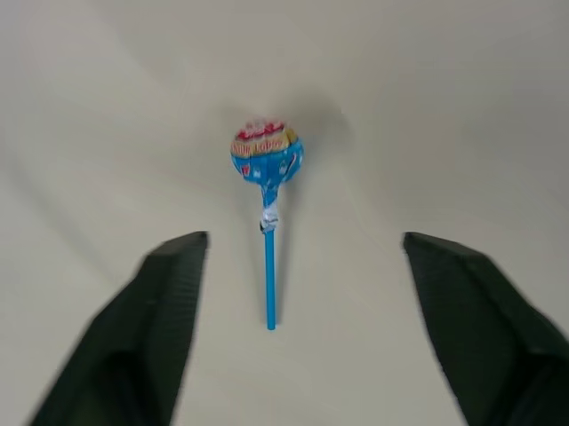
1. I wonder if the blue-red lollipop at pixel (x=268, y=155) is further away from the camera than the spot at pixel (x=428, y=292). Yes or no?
Yes.
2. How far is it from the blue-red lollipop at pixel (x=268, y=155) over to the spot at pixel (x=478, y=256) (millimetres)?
79
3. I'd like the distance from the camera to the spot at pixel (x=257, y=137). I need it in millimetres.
132
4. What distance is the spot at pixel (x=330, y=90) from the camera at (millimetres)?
133
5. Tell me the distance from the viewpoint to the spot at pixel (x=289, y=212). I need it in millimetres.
145
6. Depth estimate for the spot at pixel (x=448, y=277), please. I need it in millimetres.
76
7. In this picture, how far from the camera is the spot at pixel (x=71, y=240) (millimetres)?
162
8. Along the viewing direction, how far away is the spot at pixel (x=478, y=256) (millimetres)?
76
